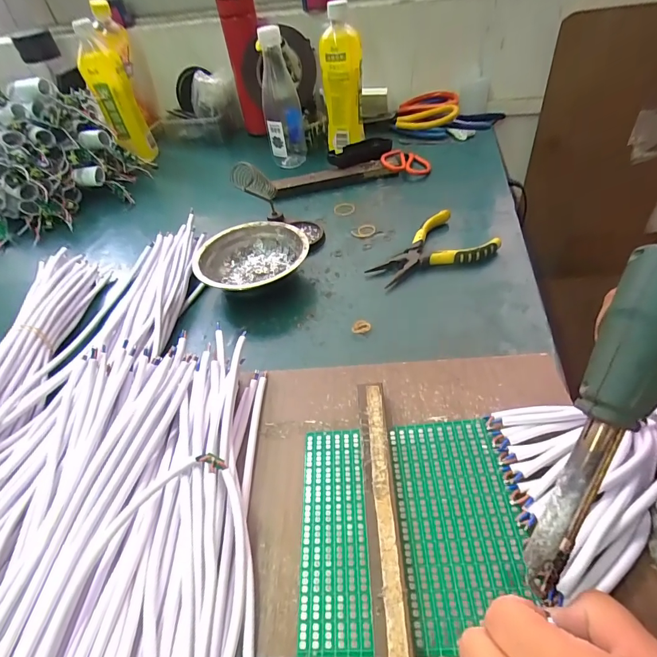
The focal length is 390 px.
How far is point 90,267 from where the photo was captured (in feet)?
1.60

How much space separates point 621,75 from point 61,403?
0.85m

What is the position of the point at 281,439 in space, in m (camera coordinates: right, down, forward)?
(-0.037, 0.087, 0.309)

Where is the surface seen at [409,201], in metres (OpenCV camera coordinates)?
(0.112, -0.175, 0.540)

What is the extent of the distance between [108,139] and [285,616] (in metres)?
0.71

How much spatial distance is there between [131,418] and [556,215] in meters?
0.82

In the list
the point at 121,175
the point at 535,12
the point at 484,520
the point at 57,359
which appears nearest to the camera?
the point at 484,520

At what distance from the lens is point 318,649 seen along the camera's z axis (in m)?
0.21

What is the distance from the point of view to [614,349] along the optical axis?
18.9cm

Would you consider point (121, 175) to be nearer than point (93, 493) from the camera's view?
No

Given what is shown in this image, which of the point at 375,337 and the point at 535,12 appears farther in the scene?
the point at 535,12

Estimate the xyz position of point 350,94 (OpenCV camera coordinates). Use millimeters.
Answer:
(33, -355, 596)

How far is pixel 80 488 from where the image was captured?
0.25 meters

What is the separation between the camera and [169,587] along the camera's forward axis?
8.60 inches

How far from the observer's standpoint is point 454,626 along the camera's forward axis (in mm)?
216

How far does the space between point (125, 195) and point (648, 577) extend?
0.75m

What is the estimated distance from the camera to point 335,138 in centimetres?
64.6

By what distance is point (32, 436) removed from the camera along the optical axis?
0.31 m

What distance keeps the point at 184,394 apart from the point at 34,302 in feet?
0.74

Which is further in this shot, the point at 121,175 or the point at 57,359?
the point at 121,175

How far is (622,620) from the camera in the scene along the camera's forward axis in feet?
0.59

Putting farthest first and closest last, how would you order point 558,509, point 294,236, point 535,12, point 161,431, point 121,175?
point 121,175 > point 535,12 > point 294,236 > point 161,431 > point 558,509

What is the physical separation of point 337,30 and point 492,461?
552 mm
